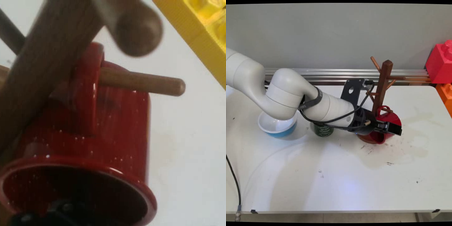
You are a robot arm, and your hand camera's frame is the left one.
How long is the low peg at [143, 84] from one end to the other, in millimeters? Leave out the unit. 42
